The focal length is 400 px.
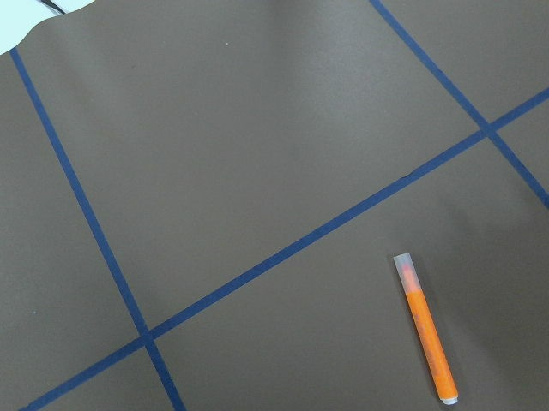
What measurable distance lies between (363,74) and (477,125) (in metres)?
0.130

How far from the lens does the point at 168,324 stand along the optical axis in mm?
394

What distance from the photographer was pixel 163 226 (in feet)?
1.376

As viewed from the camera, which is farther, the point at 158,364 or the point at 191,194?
the point at 191,194

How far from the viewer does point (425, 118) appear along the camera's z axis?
41.8 centimetres

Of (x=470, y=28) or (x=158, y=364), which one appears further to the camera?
(x=470, y=28)

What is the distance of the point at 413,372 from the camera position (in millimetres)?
360

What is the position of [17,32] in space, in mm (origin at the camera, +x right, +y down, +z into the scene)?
(-412, -280, 633)

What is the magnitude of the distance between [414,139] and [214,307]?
0.268 metres

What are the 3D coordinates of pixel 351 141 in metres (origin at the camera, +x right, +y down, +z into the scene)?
(0.081, -0.069, 0.421)

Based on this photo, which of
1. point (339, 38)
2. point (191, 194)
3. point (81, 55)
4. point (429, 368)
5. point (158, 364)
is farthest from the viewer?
point (81, 55)

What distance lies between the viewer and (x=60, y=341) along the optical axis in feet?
1.313

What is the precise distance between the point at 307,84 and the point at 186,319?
0.924 ft

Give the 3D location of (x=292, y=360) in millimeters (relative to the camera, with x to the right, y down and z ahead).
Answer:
(16, 144, 374)

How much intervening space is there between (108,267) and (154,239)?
5.6cm

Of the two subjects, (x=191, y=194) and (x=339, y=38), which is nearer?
(x=191, y=194)

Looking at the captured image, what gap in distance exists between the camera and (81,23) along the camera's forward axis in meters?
0.494

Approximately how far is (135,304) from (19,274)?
0.136m

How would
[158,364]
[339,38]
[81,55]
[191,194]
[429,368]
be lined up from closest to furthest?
[429,368] → [158,364] → [191,194] → [339,38] → [81,55]

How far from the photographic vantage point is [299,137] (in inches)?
16.86

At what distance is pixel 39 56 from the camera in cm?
48.9

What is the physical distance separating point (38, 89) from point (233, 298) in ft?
1.139

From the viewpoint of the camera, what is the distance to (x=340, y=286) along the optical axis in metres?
0.386
